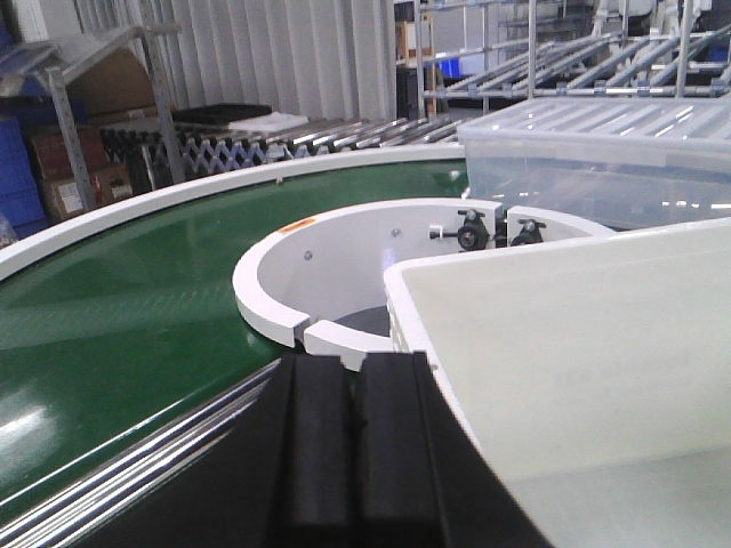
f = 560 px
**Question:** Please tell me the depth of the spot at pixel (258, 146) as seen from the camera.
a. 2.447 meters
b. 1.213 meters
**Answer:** a

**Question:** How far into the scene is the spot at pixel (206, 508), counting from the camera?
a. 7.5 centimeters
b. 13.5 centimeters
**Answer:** a

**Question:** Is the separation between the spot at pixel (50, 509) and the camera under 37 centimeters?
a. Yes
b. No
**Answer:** b

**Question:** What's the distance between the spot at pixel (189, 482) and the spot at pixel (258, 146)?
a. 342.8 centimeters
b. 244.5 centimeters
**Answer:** b

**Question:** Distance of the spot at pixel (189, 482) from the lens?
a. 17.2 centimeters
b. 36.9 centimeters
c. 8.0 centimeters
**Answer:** c

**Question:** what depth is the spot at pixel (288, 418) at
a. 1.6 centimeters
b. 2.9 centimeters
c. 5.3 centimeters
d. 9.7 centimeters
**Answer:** d

